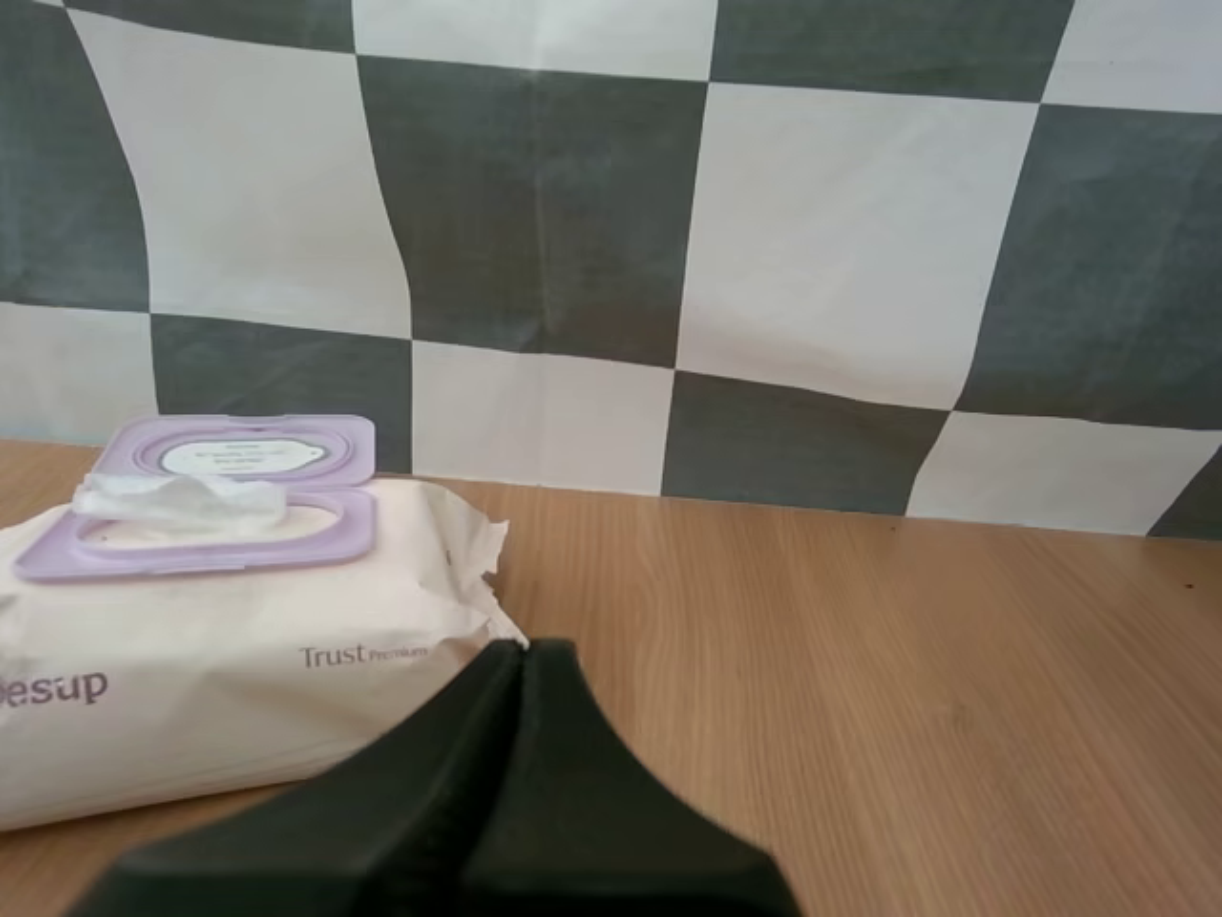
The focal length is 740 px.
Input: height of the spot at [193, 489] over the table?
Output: 3.5 inches
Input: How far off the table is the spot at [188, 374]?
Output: 2.0 inches
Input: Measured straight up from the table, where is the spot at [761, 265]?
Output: 6.0 inches
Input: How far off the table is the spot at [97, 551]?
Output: 3.3 inches
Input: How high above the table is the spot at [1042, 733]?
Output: 0.0 inches
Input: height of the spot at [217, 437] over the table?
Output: 2.7 inches
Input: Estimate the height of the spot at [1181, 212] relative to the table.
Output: 7.7 inches
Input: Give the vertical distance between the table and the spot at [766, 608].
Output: 0.0 inches
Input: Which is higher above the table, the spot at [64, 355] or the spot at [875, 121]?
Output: the spot at [875, 121]
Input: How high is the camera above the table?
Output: 9.3 inches
